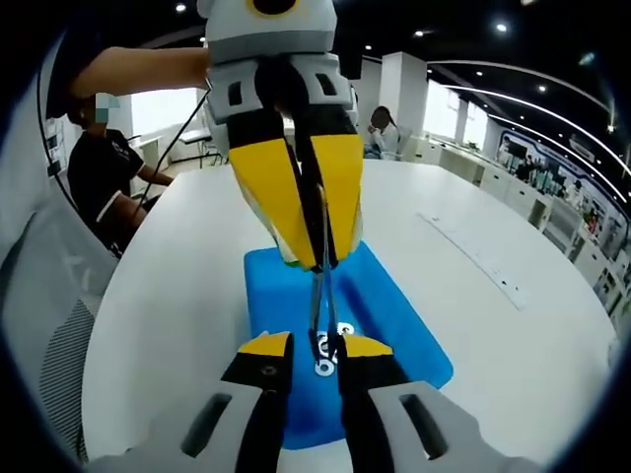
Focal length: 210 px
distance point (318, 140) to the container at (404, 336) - 16 centimetres
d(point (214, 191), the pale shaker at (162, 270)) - No pale shaker visible
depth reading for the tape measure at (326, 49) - No tape measure visible
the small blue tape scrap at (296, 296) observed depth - Not found
